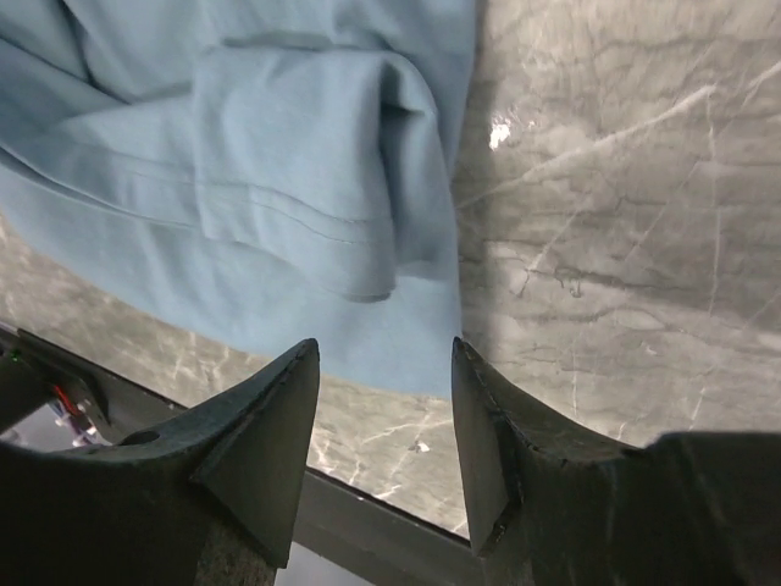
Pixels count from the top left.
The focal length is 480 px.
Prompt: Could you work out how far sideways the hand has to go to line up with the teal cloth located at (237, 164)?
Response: I'd say 0.052 meters left.

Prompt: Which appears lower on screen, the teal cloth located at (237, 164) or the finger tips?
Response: The finger tips are lower in the picture.

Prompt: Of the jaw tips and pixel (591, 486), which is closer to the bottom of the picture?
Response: Pixel (591, 486) is nearer the bottom of the picture than the jaw tips.

